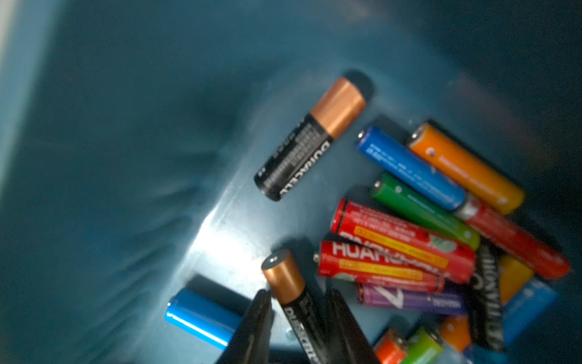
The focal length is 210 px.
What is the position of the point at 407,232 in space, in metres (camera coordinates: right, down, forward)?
(0.042, 0.017, 0.075)

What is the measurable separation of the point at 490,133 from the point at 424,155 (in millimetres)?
25

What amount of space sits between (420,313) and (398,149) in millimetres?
70

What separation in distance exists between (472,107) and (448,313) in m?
0.07

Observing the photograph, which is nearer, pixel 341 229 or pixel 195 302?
pixel 341 229

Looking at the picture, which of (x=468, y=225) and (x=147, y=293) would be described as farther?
(x=147, y=293)

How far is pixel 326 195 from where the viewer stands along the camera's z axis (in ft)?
0.28

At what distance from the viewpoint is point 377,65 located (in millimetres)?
77

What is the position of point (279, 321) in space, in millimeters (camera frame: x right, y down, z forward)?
(-5, 63, 102)

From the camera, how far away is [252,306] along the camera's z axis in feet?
0.27

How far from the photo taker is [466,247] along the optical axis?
0.07 meters

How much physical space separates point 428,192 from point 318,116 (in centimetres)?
4.7

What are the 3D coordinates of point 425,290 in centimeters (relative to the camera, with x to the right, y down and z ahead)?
(5.3, 4.0, 8.1)

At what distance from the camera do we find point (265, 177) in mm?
80

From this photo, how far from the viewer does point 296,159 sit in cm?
7.6

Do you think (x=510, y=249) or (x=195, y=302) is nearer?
(x=510, y=249)

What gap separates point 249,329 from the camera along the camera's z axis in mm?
70

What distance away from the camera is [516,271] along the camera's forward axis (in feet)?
0.25

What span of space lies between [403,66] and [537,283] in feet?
0.30

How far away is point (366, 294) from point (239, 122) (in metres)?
0.08

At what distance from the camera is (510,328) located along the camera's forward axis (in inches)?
3.11
